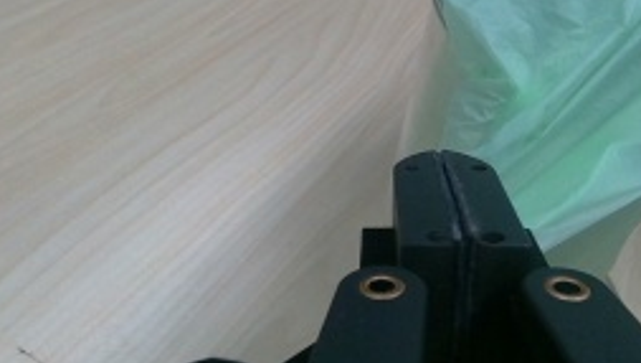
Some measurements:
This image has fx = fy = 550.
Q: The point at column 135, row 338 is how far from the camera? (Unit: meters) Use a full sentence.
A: The camera sees the point at column 135, row 338 at a depth of 0.244 m.
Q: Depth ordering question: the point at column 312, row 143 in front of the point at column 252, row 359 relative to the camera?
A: no
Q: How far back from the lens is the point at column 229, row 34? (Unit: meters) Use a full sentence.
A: The scene depth at the point at column 229, row 34 is 0.404 m.
